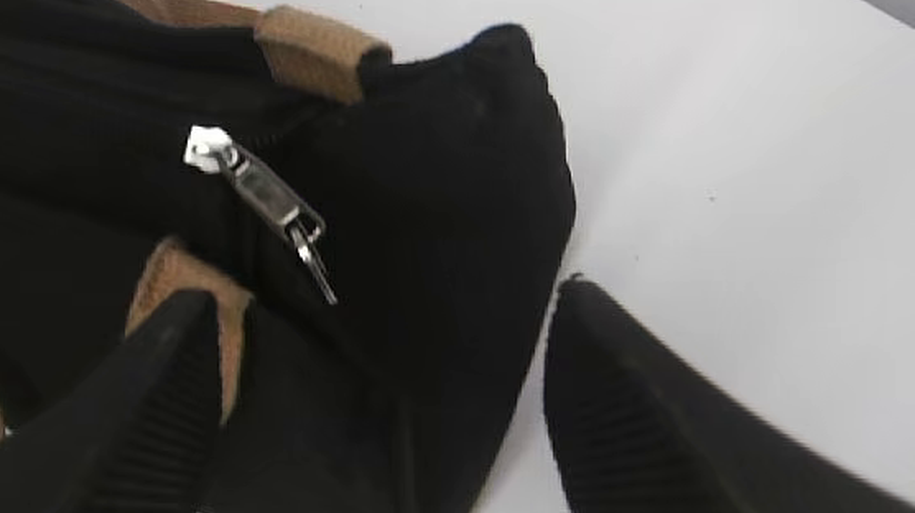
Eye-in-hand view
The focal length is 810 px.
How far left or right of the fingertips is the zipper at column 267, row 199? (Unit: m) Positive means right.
-0.024
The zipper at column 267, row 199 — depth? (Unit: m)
0.169
